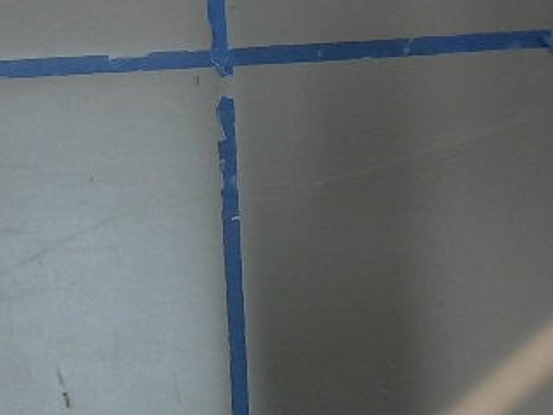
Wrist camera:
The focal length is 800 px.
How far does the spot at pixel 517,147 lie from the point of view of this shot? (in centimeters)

46.7

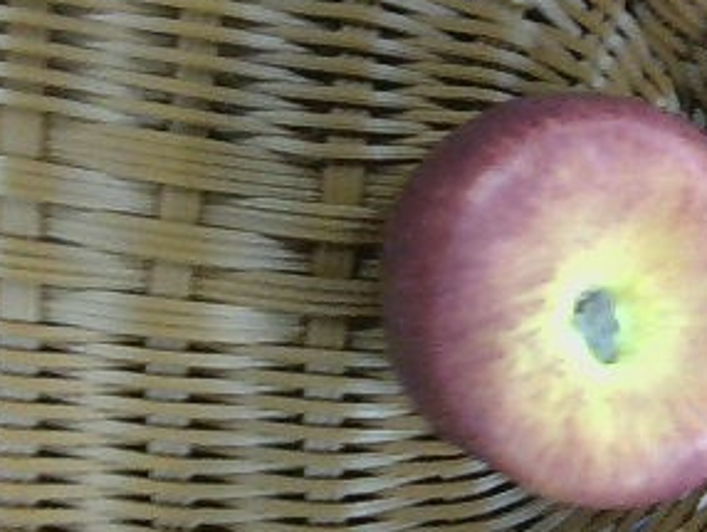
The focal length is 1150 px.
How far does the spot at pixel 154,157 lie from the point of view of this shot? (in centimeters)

24.7

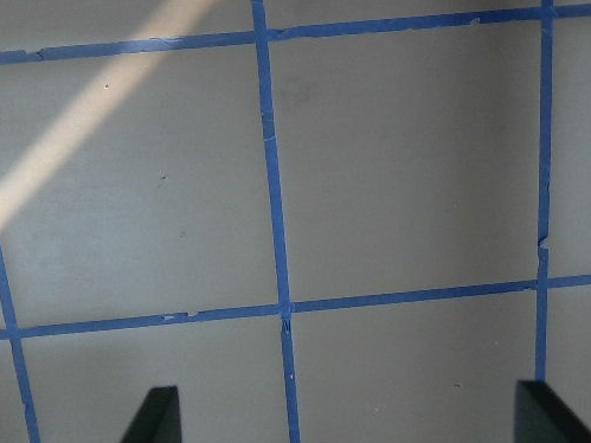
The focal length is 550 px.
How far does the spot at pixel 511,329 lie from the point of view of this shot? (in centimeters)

52.0

